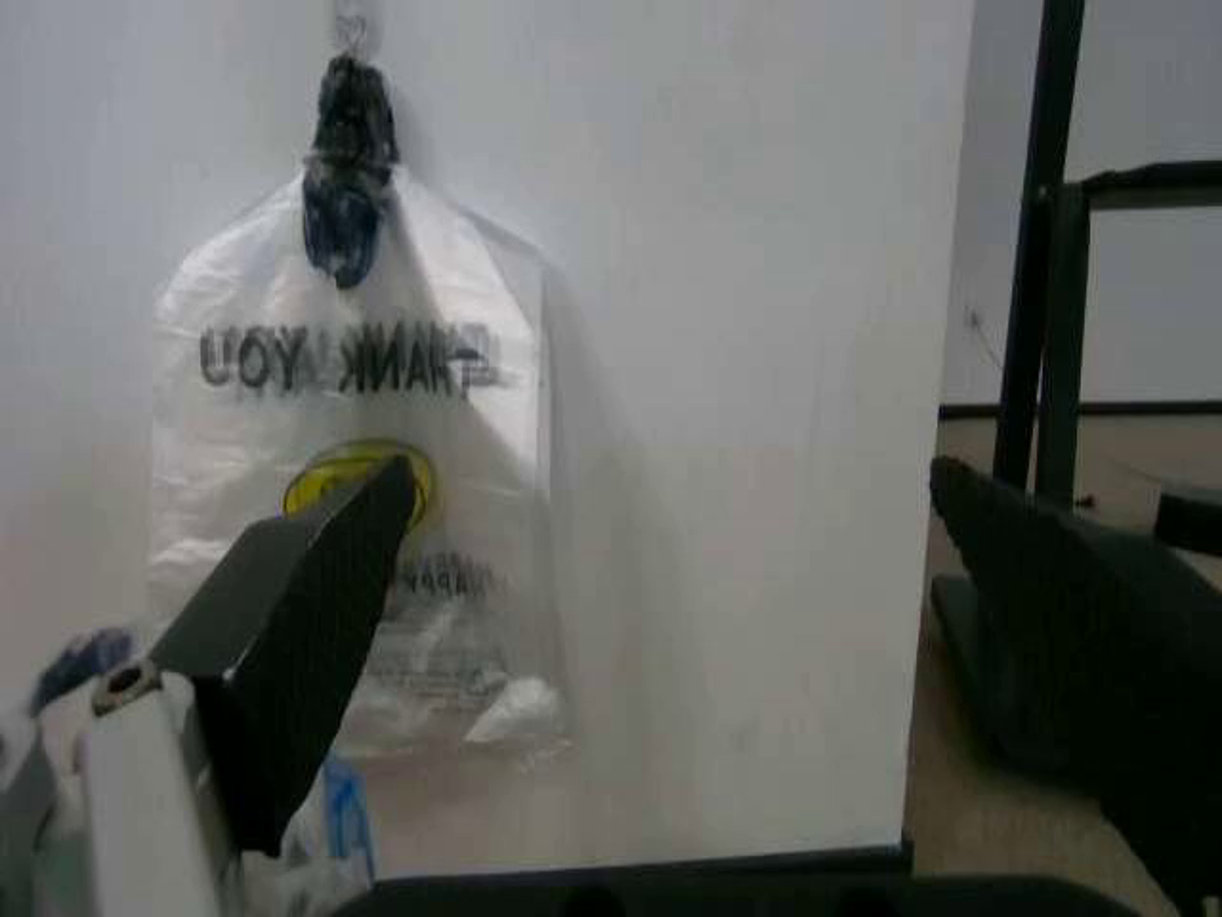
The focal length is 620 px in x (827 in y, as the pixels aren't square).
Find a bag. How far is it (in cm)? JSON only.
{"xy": [298, 381], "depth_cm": 48.3}
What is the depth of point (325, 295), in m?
0.480
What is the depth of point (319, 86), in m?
0.491
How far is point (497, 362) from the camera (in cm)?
47.9
